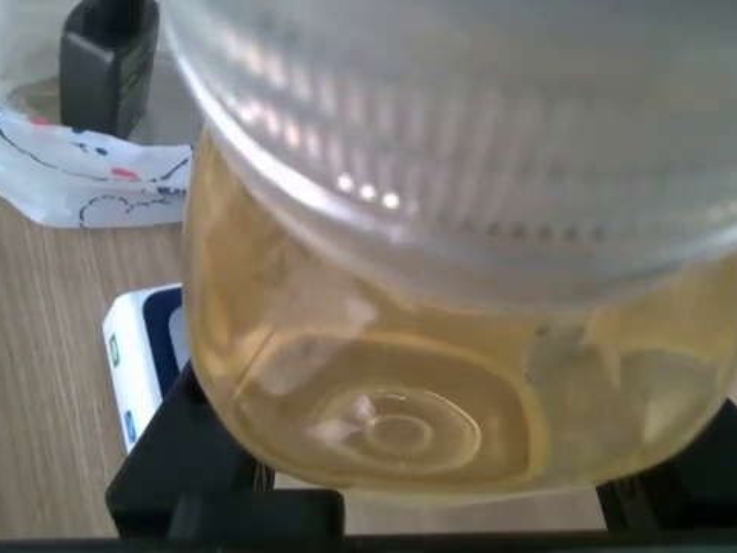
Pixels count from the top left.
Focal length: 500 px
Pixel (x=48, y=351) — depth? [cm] That's 28.1 centimeters.
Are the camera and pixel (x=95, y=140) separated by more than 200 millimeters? Yes
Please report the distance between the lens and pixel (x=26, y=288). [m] Maybe 0.288 meters.
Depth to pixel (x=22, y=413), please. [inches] It's roughly 10.3 inches from the lens.
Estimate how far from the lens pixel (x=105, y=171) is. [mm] I'd estimate 310 millimeters.
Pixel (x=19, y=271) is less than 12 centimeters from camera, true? No
